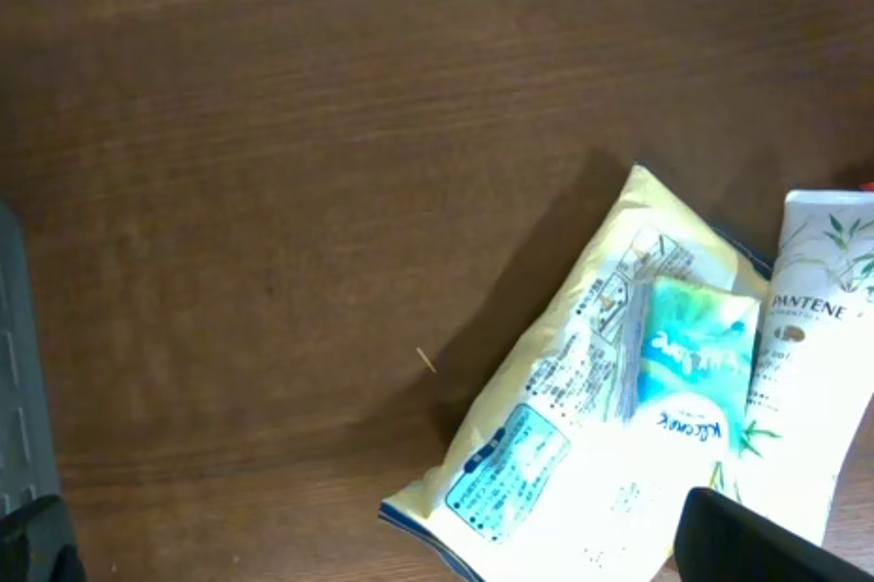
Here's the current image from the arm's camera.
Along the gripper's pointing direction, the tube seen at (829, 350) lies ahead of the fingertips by 17.0 centimetres.
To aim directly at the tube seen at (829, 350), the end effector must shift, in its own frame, down.
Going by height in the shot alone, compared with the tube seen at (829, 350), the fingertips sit lower.
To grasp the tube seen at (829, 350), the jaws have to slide right.
